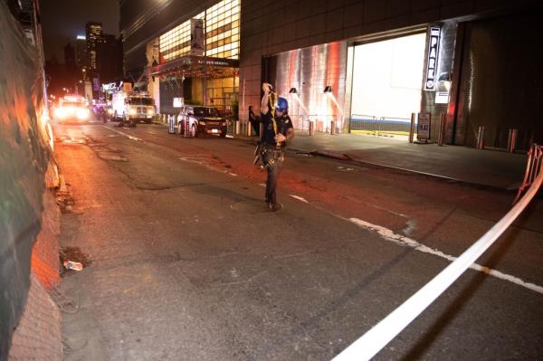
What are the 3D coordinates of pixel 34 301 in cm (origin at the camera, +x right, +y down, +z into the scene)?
(-172, 88, 293)

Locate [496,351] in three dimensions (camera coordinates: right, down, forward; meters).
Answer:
(1.70, 1.30, 3.06)

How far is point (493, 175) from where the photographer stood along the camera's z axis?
1121 cm

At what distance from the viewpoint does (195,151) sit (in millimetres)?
15727

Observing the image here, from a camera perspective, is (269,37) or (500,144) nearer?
(500,144)

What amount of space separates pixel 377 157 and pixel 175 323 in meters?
12.3

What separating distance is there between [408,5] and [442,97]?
497 cm

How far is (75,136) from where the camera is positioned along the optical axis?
2156 centimetres

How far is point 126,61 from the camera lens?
74188 mm

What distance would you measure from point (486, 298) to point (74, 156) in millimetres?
13111

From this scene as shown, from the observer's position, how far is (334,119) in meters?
26.2

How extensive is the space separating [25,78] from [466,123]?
17.9m

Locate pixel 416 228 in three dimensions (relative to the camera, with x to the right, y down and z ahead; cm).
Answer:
(225, 74, 626)

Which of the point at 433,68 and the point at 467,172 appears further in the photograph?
the point at 433,68

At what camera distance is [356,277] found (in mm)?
4344

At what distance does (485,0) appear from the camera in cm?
1672

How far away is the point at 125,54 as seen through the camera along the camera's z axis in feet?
246

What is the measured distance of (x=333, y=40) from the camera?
25.4 meters

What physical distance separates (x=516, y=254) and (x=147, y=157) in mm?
11280

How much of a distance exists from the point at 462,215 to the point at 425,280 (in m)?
3.31

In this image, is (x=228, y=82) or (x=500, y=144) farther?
(x=228, y=82)

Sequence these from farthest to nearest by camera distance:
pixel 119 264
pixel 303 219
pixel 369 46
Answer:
pixel 369 46 > pixel 303 219 > pixel 119 264

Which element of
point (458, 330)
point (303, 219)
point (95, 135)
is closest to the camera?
point (458, 330)
